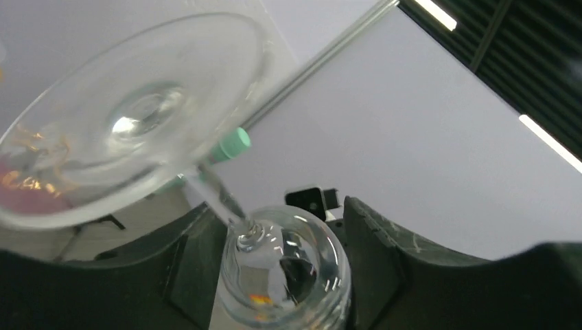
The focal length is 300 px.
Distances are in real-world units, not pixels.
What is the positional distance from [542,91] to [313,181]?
231.8cm

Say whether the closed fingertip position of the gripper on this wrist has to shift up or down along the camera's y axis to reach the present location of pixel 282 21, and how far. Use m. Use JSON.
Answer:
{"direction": "up", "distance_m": 0.387}

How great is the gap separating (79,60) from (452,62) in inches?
35.52

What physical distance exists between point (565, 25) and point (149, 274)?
2569 mm

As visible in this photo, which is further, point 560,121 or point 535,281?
point 560,121

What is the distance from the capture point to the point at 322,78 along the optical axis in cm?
95.8

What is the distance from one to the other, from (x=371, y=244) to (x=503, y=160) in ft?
2.711

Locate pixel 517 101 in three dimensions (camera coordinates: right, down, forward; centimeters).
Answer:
(191.6, -54.3, 247.7)

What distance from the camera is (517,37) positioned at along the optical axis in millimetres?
2106

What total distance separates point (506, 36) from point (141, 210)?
8.766 feet

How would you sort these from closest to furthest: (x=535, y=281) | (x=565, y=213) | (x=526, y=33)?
(x=535, y=281)
(x=565, y=213)
(x=526, y=33)

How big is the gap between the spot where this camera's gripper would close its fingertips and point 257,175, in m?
0.830

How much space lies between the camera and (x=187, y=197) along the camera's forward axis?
3.375 ft

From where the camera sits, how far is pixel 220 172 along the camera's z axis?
102.0 centimetres

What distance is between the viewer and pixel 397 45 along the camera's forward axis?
0.897 m

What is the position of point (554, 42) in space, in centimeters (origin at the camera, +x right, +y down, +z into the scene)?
(170.5, -79.4, 190.3)

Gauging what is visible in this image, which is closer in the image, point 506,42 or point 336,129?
point 336,129

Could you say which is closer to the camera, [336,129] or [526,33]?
[336,129]

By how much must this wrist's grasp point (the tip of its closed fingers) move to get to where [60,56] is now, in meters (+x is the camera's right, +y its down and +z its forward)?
(-0.400, -0.209, 0.363)

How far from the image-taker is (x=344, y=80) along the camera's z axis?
93.3cm

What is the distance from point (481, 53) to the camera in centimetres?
249.6

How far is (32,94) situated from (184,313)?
0.648m

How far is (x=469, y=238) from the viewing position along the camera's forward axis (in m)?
0.741

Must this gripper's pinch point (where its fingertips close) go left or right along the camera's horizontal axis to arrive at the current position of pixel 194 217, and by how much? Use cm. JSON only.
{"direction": "left", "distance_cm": 3.3}

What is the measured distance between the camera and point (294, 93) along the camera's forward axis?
98.0 cm

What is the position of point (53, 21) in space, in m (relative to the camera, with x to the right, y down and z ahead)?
(-0.379, -0.230, 0.469)

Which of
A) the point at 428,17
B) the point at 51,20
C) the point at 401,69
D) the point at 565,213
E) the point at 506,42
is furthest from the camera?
the point at 428,17
